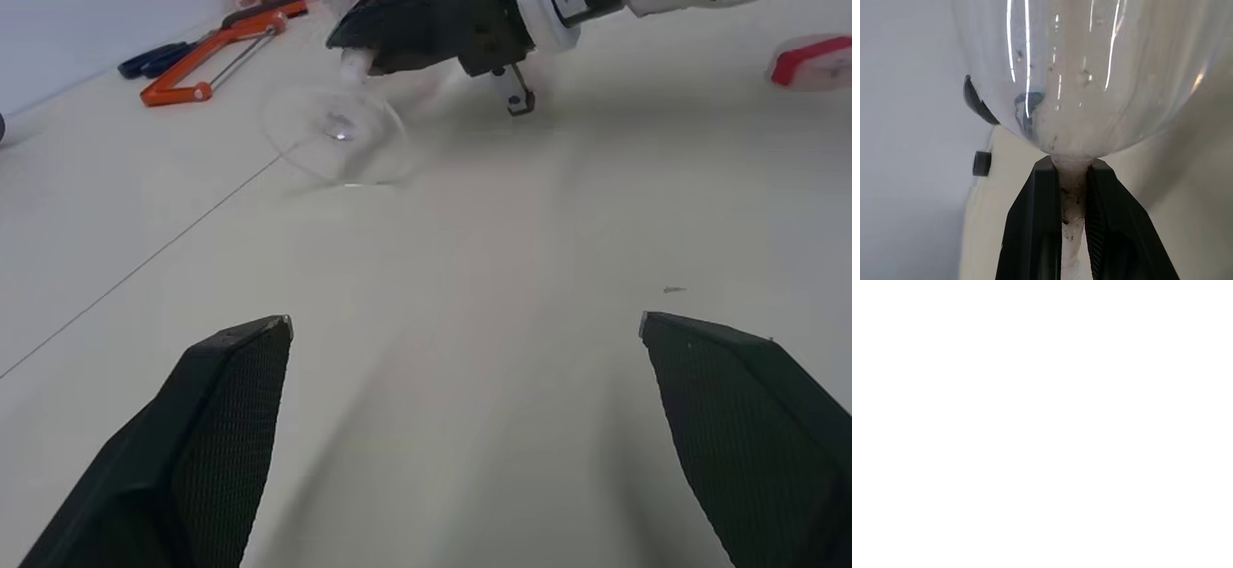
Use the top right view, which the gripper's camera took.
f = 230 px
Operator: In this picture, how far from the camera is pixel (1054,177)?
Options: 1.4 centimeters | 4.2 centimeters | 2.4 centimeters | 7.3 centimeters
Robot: 7.3 centimeters
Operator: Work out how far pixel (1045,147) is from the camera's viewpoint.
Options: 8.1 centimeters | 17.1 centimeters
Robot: 8.1 centimeters
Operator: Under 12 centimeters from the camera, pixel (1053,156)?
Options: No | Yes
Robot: Yes
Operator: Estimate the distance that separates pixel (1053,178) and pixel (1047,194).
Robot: 0.7 centimeters
